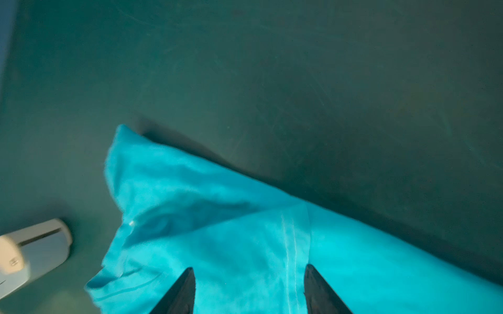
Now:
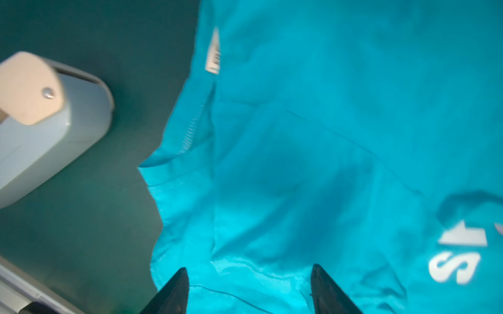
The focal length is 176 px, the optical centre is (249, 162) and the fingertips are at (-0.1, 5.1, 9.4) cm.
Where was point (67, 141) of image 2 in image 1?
[30, 281]
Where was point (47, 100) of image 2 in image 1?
[12, 266]
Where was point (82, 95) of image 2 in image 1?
[40, 251]
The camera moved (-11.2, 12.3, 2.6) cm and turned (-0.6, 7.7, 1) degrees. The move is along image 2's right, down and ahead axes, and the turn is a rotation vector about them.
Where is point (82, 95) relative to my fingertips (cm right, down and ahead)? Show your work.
In image 1: (40, 251)
Lens distortion: small
Corrected for the turn = (40, 251) rotated by (0.6, -7.7, -1) degrees = (-25, 271)
Disparity in y = 271 - 95 = 176 px
Pixels from centre = 271 - 162 = 109 px
Depth = (focal length * move down - pixels from centre * move ahead) / disparity = (176 * 12.3 - 109 * 2.6) / 176 = (2164.8 - 283.4) / 176 = 1881.4 / 176 = 10.7 cm
Right of the camera ~ -10.2 cm
Down from the camera ~ -3.9 cm
From the fingertips = (right, down, depth) - fingertips = (-10.2, -3.9, 10.7) - (-0.1, 5.1, 9.4) = (-10.1, -9.0, 1.3) cm
Would closing now pinch that exact spot? no
